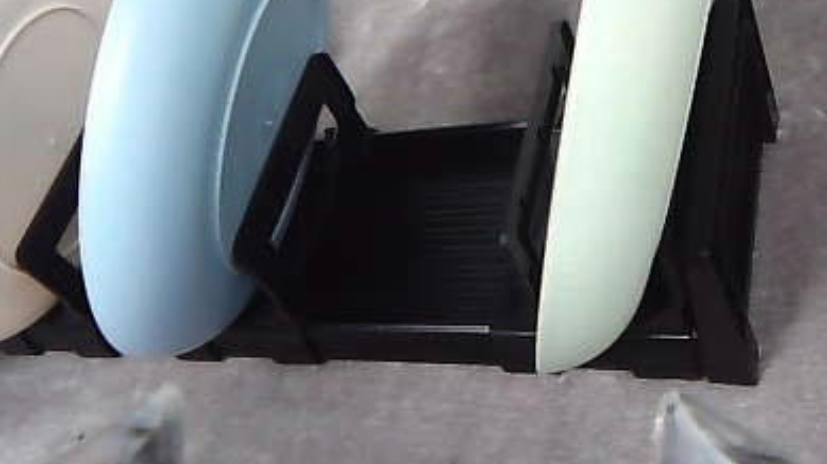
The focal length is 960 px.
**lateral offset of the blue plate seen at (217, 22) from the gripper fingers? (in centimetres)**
left by 6.4 centimetres

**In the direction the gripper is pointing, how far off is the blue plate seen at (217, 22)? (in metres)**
0.186 metres

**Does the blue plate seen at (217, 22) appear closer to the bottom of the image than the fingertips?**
no

